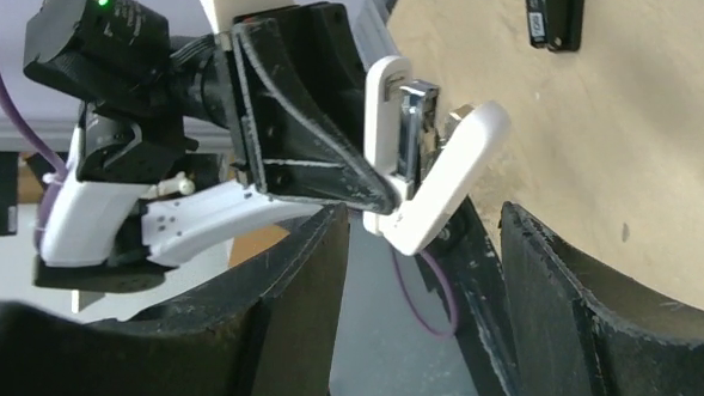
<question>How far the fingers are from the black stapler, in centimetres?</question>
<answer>32.9 cm</answer>
